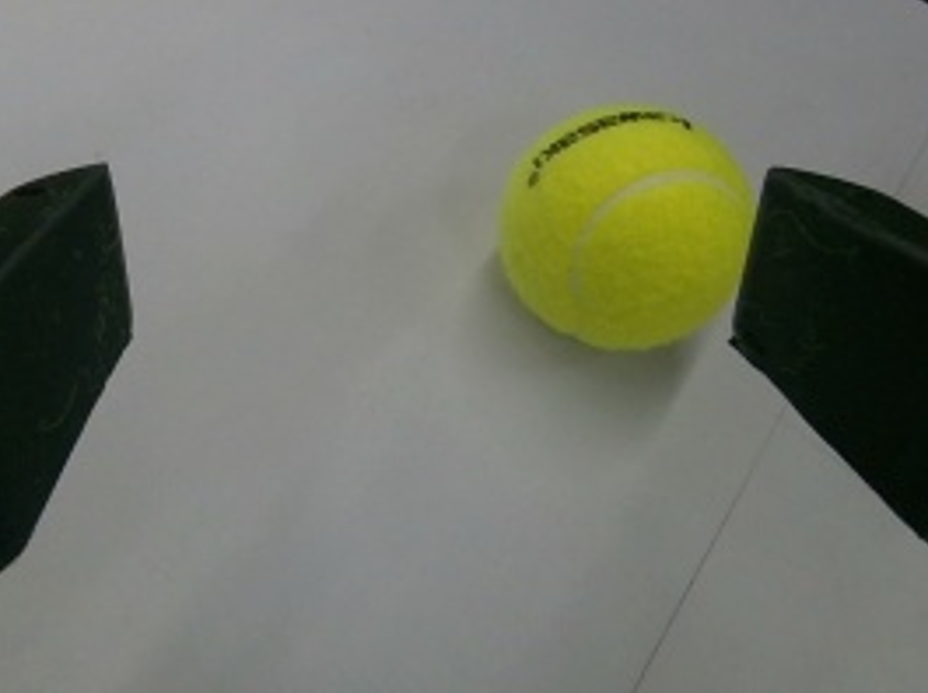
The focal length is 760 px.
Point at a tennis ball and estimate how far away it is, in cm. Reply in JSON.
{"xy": [628, 204], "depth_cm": 18.0}
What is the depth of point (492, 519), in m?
0.197
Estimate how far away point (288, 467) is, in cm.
19.5
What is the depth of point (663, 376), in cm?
22.7
